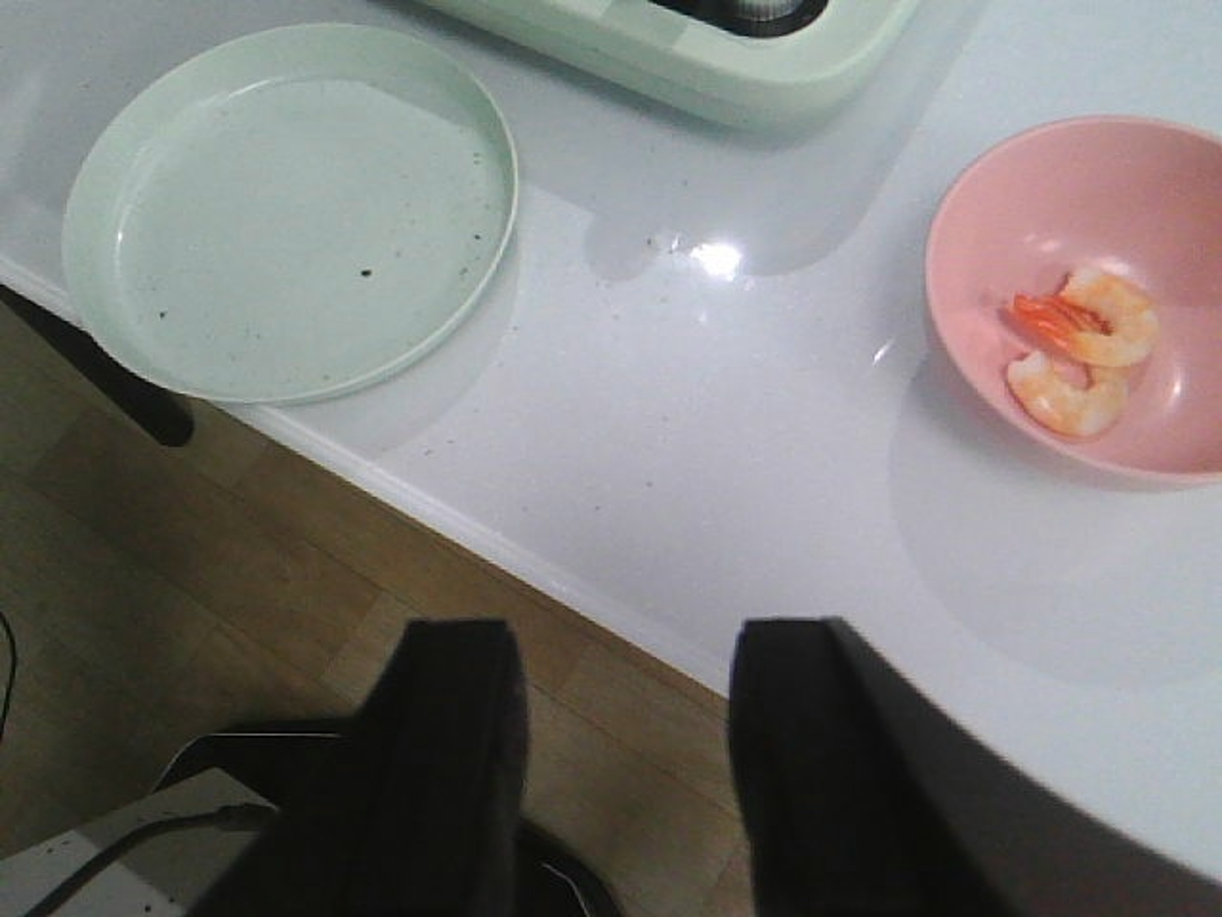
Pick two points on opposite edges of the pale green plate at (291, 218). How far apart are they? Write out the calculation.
True size: about 18.4 cm
Edge pixels: (67, 213), (514, 213)
Size in the image = 514 - 67 = 447 px
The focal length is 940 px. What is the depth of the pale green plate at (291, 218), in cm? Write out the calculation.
Distance = focal length * true size / size in the image = 940 * 18.4 / 447 = 38.7 cm
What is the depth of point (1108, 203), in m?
0.342
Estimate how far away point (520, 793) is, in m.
0.101
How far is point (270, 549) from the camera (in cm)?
123.6
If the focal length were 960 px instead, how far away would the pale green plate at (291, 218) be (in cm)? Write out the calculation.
Distance = focal length * true size / size in the image = 960 * 18.4 / 447 = 39.5 cm
